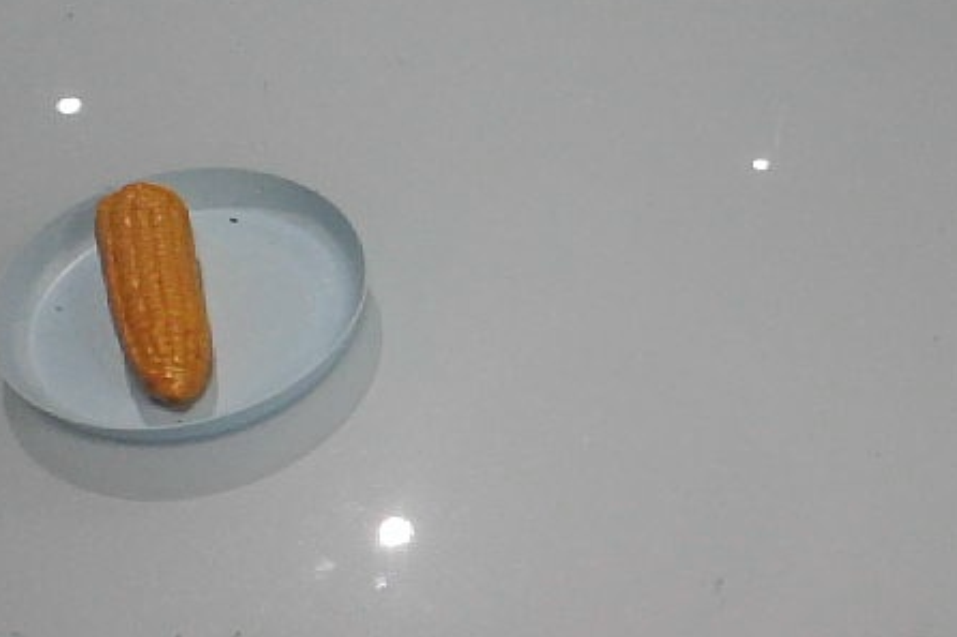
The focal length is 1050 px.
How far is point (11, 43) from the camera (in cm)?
68.7
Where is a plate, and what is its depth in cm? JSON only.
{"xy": [277, 252], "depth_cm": 56.5}
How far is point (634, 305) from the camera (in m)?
0.54
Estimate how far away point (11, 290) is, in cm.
53.3
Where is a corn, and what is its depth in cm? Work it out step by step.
Pixel: (144, 241)
Edges: (111, 304), (201, 286)
Size in the image = sqrt((201 - 111)^2 + (304 - 286)^2) = 92 px
True size ≈ 4.1 cm
Distance from the camera = focal length * true size / size in the image = 1050 * 4.1 / 92 = 46.8 cm
